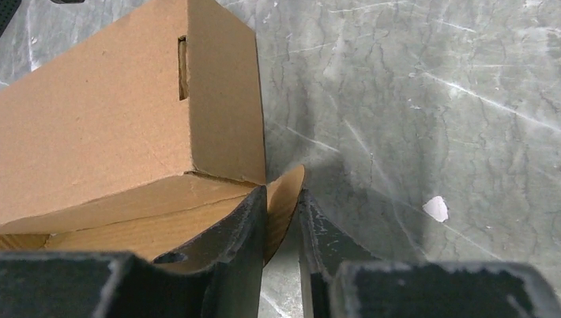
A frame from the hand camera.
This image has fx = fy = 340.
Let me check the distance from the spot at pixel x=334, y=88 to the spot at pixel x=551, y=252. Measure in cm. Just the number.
10.9
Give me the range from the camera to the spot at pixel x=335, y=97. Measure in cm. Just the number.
16.5
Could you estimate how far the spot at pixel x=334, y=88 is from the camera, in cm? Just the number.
16.6
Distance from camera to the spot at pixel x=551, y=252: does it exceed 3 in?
yes
